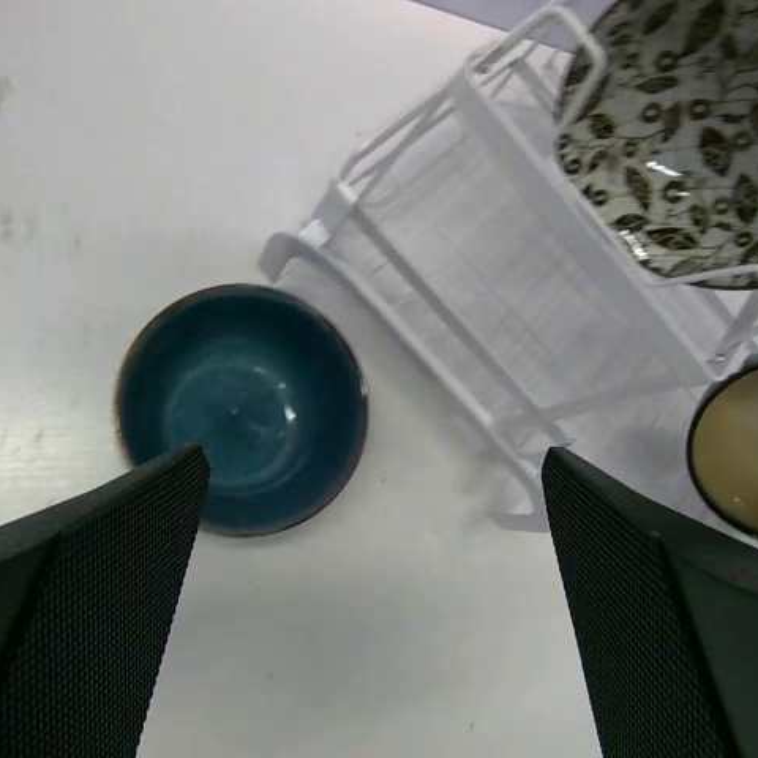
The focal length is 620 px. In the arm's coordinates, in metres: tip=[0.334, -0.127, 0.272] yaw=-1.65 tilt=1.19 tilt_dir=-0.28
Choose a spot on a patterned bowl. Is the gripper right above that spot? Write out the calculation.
Patterned bowl: pixel (738, 138)
Going straight down, the gripper lands at: (204, 509)
Error right in the picture ≈ 0.155 m
Error up in the picture ≈ 0.139 m
Picture right, in the arm's axes = (cos(yaw), sin(yaw)) = (cos(-1.65), sin(-1.65)) = (-0.079, -0.997)
Picture up, in the arm's axes = (-sin(yaw), cos(yaw)) = (0.997, -0.079)
Move = error right · picture right + error up · picture up = 0.155 · (-0.079, -0.997) + 0.139 · (0.997, -0.079) = (0.126, -0.166) m
Target = tip + move = (0.334, -0.127) + (0.126, -0.166) = (0.460, -0.293) m
Length of the move = √(0.126² + (-0.166)²) = 0.208 m
Lined up (within 0.02 m)? 0.208 ≥ 0.02, so no
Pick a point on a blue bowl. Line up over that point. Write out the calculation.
Blue bowl: pixel (239, 371)
Going straight down, the gripper lands at: (204, 509)
Error right in the picture ≈ 0.012 m
Error up in the picture ≈ 0.086 m
Picture right, in the arm's axes = (cos(yaw), sin(yaw)) = (cos(-1.65), sin(-1.65)) = (-0.079, -0.997)
Picture up, in the arm's axes = (-sin(yaw), cos(yaw)) = (0.997, -0.079)
Move = error right · picture right + error up · picture up = 0.012 · (-0.079, -0.997) + 0.086 · (0.997, -0.079) = (0.085, -0.019) m
Target = tip + move = (0.334, -0.127) + (0.085, -0.019) = (0.419, -0.146) m
Length of the move = √(0.085² + (-0.019)²) = 0.087 m
Lined up already (within 0.02 m)? 0.087 ≥ 0.02, so no
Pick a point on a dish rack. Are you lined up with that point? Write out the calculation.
Dish rack: pixel (454, 225)
Going straight down, the gripper lands at: (204, 509)
Error right in the picture ≈ 0.175 m
Error up in the picture ≈ 0.233 m
Picture right, in the arm's axes = (cos(yaw), sin(yaw)) = (cos(-1.65), sin(-1.65)) = (-0.079, -0.997)
Picture up, in the arm's axes = (-sin(yaw), cos(yaw)) = (0.997, -0.079)
Move = error right · picture right + error up · picture up = 0.175 · (-0.079, -0.997) + 0.233 · (0.997, -0.079) = (0.218, -0.193) m
Target = tip + move = (0.334, -0.127) + (0.218, -0.193) = (0.552, -0.320) m
Length of the move = √(0.218² + (-0.193)²) = 0.291 m
Lined up (within 0.02 m)? 0.291 ≥ 0.02, so no
